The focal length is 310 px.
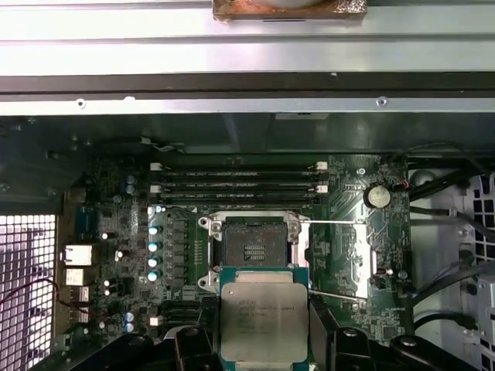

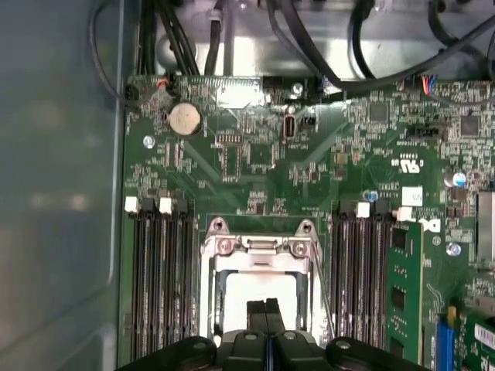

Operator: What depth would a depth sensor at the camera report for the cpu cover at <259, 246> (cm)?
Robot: about 18.8 centimeters
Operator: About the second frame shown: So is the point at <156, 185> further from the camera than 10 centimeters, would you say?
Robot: yes
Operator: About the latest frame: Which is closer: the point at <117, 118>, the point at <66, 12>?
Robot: the point at <66, 12>
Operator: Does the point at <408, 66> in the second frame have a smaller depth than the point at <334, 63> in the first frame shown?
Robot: yes
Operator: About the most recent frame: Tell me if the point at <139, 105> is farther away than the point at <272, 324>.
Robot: yes
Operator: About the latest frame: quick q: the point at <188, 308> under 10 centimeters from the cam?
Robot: no
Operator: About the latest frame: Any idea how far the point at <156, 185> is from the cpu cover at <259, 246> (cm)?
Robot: about 7.6 centimeters
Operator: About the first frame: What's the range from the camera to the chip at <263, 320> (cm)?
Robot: about 15.0 centimeters
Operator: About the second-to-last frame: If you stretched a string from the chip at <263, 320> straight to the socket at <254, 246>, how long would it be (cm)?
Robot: about 12.9 centimeters
